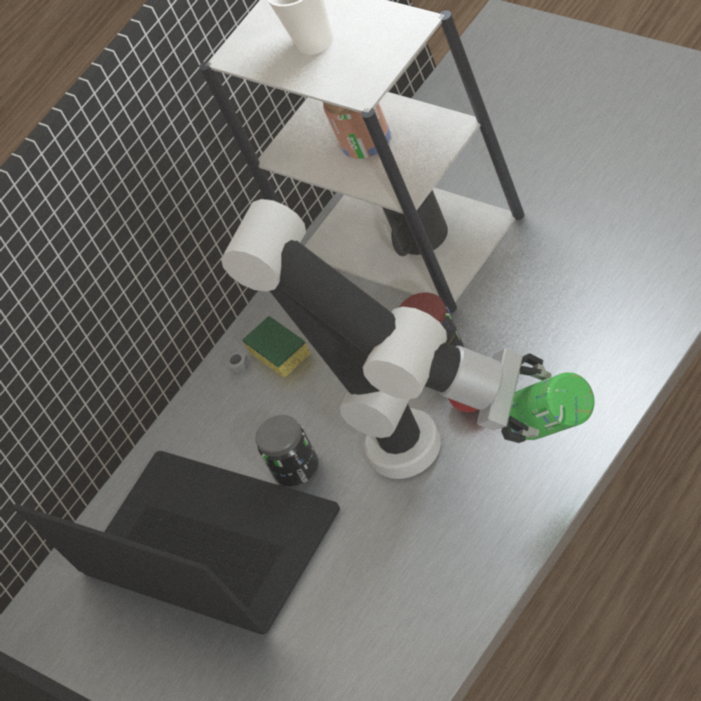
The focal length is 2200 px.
dist the sponge at pixel (276, 346) to the laptop at pixel (204, 528) (meters) = 0.34
the spot at (219, 507) z distance from camera (meters) = 3.43
further back: the jar at pixel (554, 404) or the sponge at pixel (276, 346) = sponge
